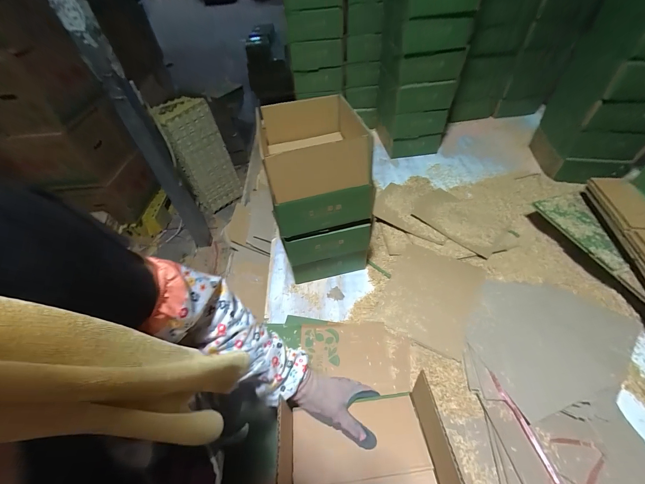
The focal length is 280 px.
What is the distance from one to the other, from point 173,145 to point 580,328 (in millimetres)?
1835

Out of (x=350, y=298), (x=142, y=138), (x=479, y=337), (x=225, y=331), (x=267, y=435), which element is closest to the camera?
(x=225, y=331)

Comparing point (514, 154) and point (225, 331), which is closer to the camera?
point (225, 331)

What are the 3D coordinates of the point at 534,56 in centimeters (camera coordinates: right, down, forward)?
(75.3, -66.1, 98.2)

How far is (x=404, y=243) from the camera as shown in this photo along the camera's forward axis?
74.2 centimetres

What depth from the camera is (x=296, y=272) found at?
2.220 feet

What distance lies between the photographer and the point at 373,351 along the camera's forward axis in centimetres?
55.4

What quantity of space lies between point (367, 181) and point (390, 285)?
266 mm

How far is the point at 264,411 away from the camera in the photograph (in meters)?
0.478

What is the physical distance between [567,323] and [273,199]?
2.179 ft

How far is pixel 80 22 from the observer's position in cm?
93.2

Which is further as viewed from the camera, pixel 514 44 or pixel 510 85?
pixel 510 85

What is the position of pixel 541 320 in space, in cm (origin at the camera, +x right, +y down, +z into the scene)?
(46.6, 16.8, 58.8)

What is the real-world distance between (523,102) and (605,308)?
2.888ft

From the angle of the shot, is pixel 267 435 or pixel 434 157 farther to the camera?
pixel 434 157

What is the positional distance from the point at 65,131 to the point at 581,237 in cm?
225.1

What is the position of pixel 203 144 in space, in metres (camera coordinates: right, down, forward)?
(-0.677, -0.553, 1.570)

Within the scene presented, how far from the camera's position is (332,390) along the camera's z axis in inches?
16.51

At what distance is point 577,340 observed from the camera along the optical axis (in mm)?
564

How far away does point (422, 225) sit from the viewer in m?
0.770

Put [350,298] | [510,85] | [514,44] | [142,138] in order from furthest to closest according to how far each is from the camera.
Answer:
[142,138]
[510,85]
[514,44]
[350,298]

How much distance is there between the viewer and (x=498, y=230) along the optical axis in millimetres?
763

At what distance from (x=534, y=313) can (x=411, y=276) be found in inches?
10.34
